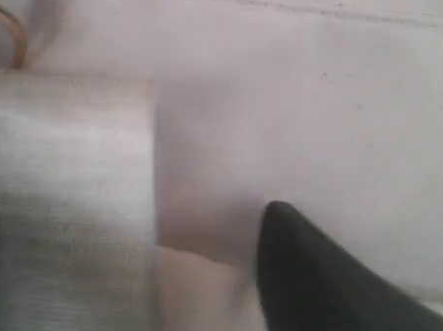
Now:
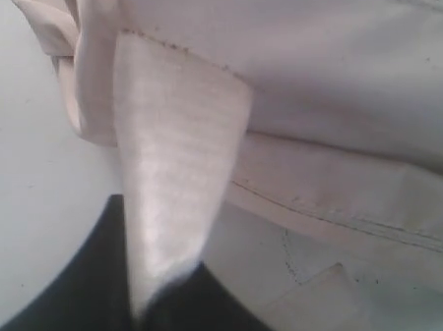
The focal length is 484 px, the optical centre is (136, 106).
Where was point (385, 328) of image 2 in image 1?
out of view
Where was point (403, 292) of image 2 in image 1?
out of view
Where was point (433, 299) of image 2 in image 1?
out of view
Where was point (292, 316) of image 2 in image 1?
out of view
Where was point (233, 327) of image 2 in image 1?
on the gripper
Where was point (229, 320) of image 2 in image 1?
on the gripper
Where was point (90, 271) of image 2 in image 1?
on the gripper
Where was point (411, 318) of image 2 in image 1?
out of view
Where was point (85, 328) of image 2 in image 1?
on the gripper
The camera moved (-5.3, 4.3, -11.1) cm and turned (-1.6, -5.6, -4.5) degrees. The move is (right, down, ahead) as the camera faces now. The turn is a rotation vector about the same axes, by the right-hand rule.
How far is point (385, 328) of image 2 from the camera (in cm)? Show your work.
Same point in image 1: out of view, so can't triangulate
Depth by eye ≈ 23.2 cm
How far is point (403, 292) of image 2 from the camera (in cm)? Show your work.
Same point in image 1: out of view, so can't triangulate
Depth by eye ≈ 23.6 cm
